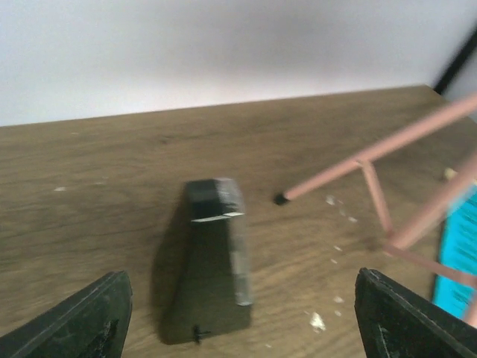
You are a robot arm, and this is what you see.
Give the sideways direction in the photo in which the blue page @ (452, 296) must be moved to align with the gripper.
left
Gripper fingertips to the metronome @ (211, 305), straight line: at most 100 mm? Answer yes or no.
no
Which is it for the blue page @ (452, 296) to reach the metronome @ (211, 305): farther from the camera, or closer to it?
closer
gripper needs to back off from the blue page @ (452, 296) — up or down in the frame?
up
